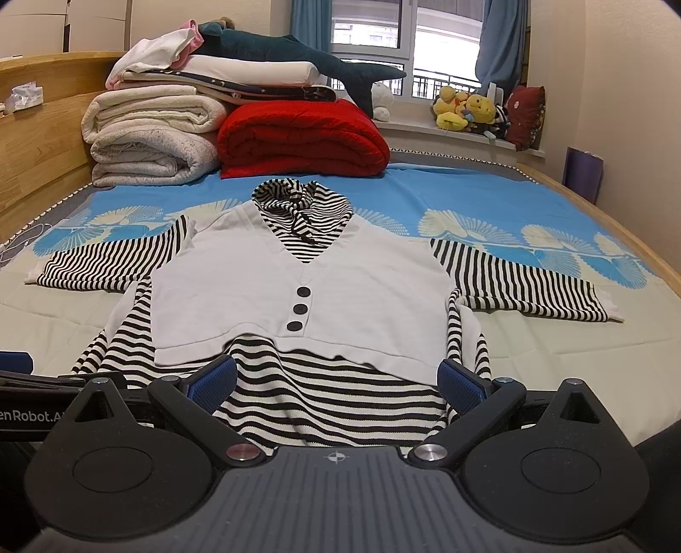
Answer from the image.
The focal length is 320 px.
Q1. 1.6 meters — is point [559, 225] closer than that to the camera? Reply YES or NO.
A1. YES.

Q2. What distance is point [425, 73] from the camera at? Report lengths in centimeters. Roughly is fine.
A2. 194 centimeters.

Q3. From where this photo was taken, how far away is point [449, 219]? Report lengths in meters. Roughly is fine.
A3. 0.76 meters.

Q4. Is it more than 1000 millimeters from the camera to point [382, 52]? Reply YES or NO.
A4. YES.

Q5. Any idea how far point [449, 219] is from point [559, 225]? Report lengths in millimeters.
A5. 406 millimeters.

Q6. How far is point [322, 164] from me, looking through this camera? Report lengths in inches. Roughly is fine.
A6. 40 inches.

